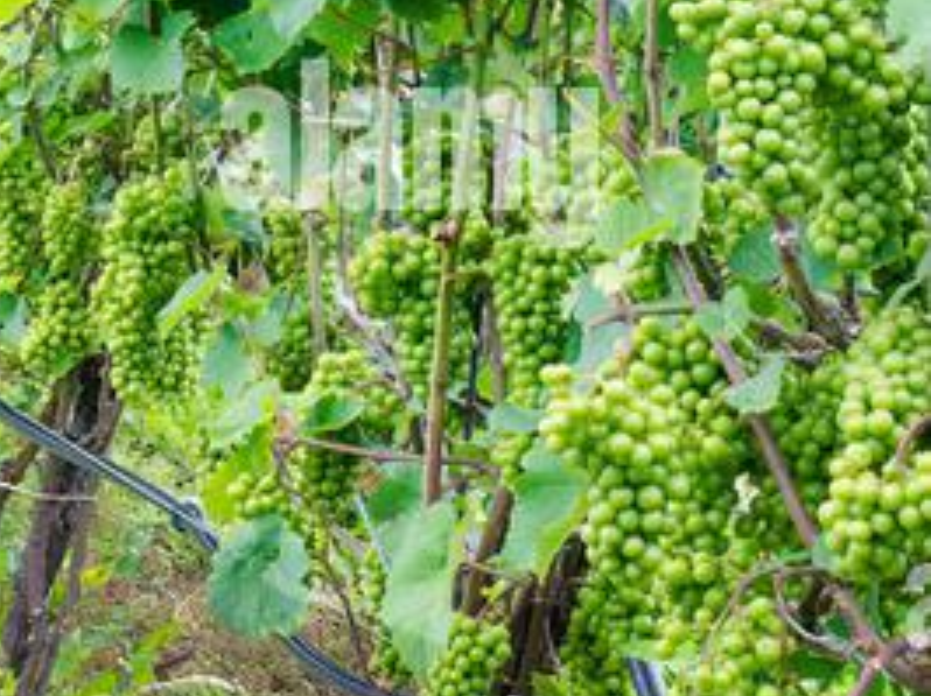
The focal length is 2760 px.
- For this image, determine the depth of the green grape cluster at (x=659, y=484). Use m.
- 1.44 m
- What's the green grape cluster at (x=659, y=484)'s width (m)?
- 0.10 m
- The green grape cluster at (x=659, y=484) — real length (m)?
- 0.17 m
